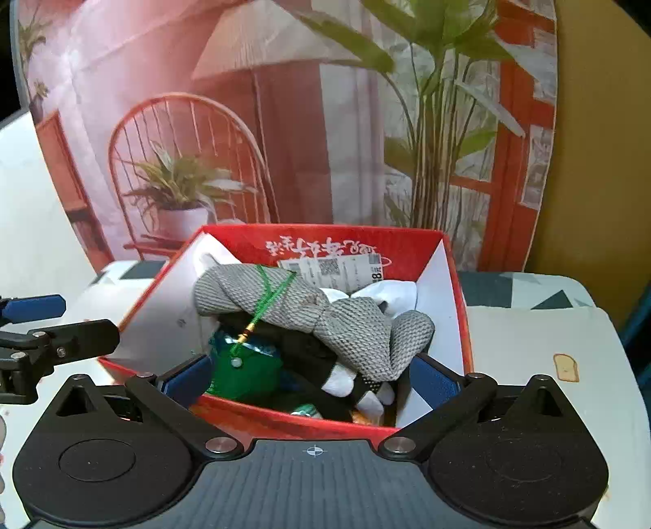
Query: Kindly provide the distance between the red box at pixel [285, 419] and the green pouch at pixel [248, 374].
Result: 9.4 centimetres
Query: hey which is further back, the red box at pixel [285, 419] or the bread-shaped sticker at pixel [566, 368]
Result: The bread-shaped sticker
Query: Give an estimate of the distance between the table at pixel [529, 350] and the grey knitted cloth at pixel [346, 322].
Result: 27.2 centimetres
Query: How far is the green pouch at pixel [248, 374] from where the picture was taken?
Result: 27.2 centimetres
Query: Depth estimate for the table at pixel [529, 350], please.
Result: 33.3 centimetres
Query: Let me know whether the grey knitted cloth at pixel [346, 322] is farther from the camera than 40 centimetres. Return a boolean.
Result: False
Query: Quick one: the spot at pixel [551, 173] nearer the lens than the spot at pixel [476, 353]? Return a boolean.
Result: False
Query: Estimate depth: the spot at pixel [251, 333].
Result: 29.7 centimetres
